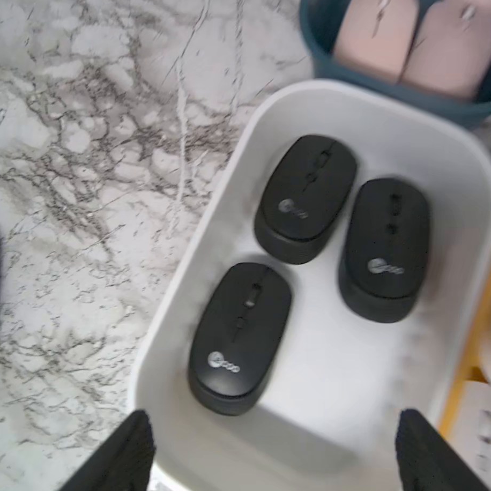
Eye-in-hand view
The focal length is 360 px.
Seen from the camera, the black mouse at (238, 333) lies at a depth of 24.1 centimetres.
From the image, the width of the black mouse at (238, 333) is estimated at 5.5 centimetres.
